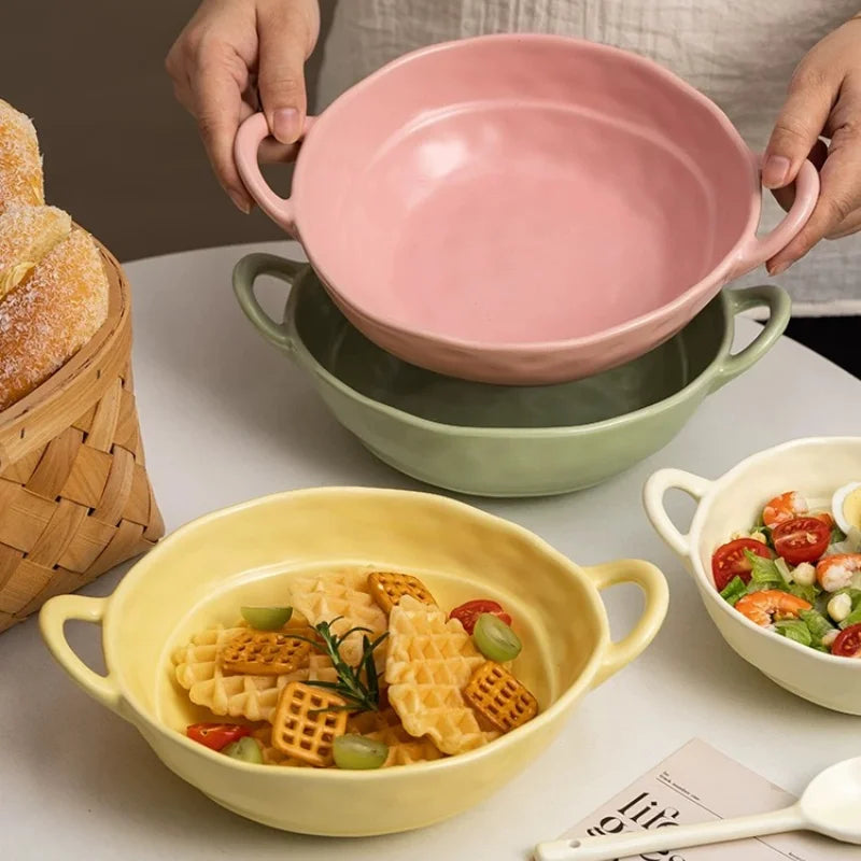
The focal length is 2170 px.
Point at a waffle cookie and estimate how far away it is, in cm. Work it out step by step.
Location: (433, 676)
Edges: (408, 595), (455, 752)
Size in pixels = √((455 − 408)² + (752 − 595)²) = 164 px
True size ≈ 6.7 cm
Depth = focal length × true size ÷ size in pixels = 2170 × 6.7 ÷ 164 = 88.7 cm
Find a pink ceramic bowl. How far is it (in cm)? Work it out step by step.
Location: (524, 208)
Edges: (257, 199), (808, 212)
Size in pixels = √((808 − 257)² + (212 − 199)²) = 551 px
True size ≈ 28.3 cm
Depth = focal length × true size ÷ size in pixels = 2170 × 28.3 ÷ 551 = 111.5 cm
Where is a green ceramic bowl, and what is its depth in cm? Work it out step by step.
Location: (496, 413)
Edges: (246, 314), (754, 362)
Size in pixels = √((754 − 246)² + (362 − 314)²) = 510 px
True size ≈ 25.7 cm
Depth = focal length × true size ÷ size in pixels = 2170 × 25.7 ÷ 510 = 109.4 cm
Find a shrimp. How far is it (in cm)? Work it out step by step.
Location: (771, 606)
Edges: (735, 608), (810, 605)
Size in pixels = √((810 − 735)² + (608 − 605)²) = 75 px
True size ≈ 3.3 cm
Depth = focal length × true size ÷ size in pixels = 2170 × 3.3 ÷ 75 = 95.5 cm
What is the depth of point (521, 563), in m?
0.955
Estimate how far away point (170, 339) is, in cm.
121.2
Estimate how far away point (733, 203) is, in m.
1.073
